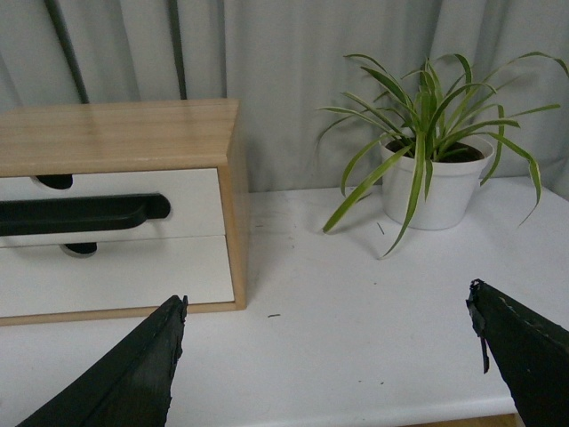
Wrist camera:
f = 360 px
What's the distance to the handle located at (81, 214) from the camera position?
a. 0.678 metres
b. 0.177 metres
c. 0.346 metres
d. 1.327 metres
c
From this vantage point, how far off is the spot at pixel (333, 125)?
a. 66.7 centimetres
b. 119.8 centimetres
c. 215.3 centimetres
a
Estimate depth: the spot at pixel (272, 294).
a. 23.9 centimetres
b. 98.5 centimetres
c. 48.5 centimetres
c
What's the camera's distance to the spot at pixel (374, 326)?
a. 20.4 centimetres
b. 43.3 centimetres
b
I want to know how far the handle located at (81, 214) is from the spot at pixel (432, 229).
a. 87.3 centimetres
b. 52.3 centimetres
b
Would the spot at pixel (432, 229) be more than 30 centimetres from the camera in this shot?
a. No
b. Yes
b
